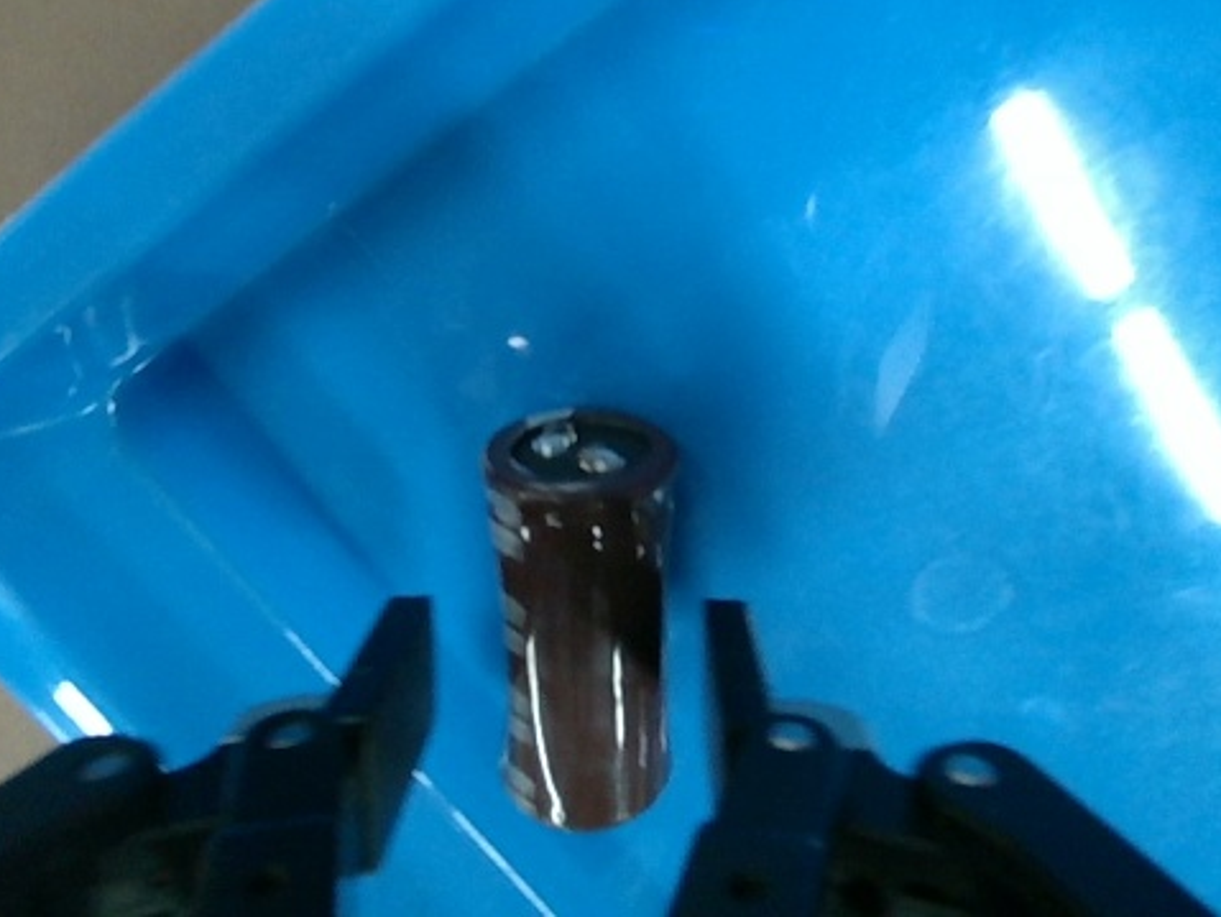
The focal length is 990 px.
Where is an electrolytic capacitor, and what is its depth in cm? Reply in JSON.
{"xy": [581, 481], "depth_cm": 14.0}
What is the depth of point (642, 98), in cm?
14.3
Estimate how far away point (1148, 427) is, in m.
0.153
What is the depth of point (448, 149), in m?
0.149
